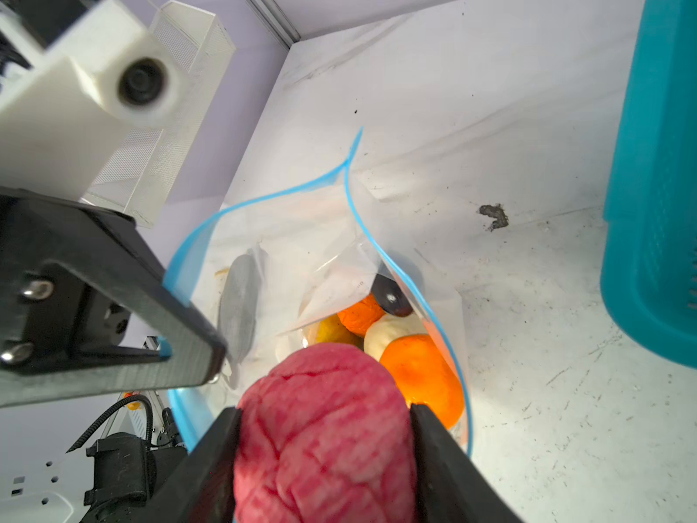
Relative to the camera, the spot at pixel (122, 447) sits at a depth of 0.35 m.
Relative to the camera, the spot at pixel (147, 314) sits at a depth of 0.10 m.
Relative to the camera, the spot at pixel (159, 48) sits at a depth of 0.10 m.
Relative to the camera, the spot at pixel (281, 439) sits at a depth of 0.08 m.
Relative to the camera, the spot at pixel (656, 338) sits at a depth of 0.15 m.
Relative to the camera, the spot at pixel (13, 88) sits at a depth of 0.08 m.
